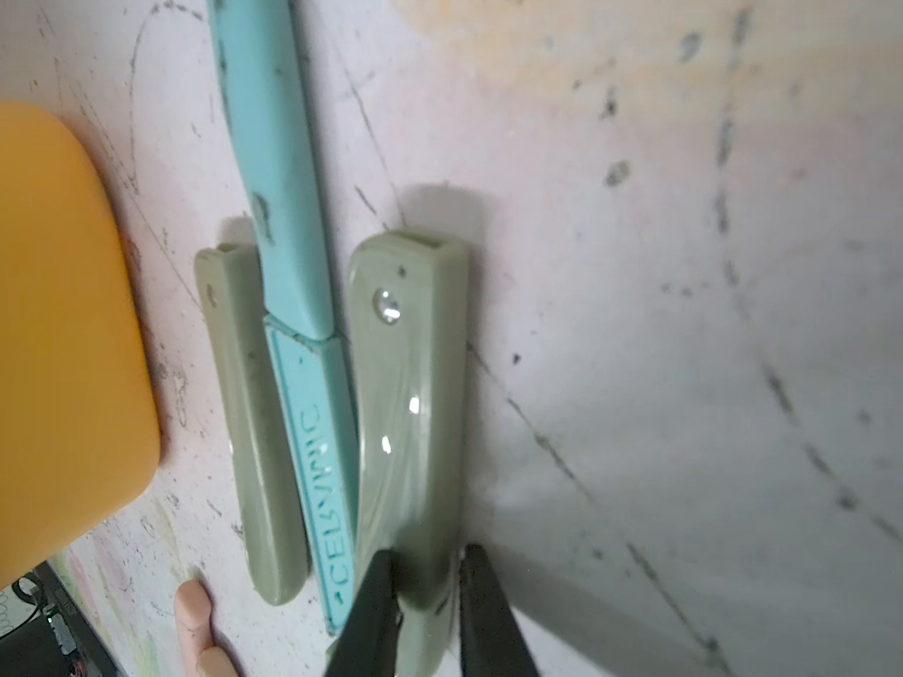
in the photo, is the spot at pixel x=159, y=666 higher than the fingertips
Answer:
No
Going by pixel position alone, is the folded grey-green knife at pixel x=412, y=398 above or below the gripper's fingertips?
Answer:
Above
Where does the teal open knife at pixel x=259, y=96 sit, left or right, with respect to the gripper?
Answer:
Left
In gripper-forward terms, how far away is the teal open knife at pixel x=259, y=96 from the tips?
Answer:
3.1 centimetres
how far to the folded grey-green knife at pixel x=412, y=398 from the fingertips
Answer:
3.7 centimetres
